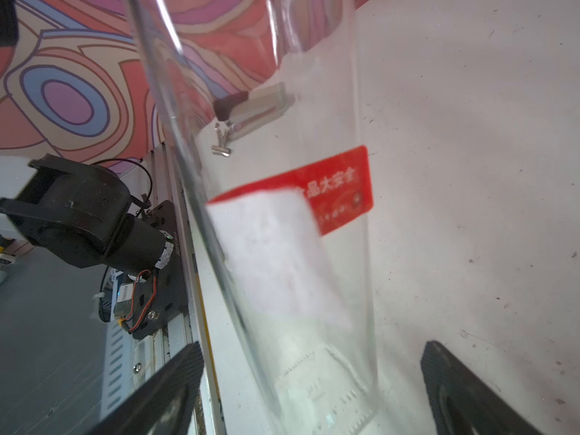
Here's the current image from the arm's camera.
Is the label at x=127, y=287 less than 0.25 metres from where the fingers end?
Answer: no
